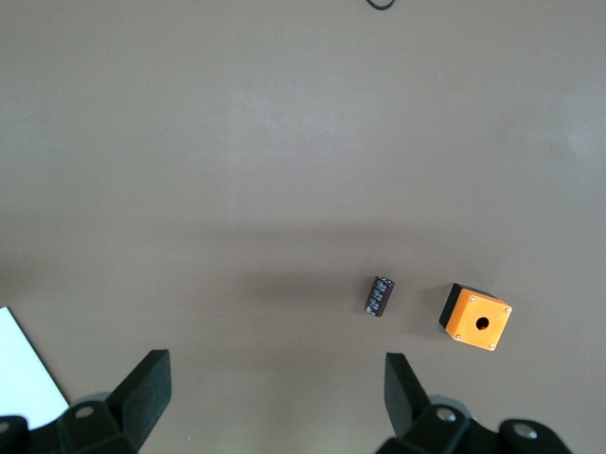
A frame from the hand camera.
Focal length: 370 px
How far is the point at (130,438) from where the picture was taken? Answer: 119 millimeters
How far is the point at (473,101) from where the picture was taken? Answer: 570 millimeters
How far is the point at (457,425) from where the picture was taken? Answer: 100 millimeters
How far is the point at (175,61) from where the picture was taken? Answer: 555 millimeters
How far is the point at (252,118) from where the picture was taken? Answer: 570 millimeters
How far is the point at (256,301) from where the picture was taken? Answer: 621 millimeters
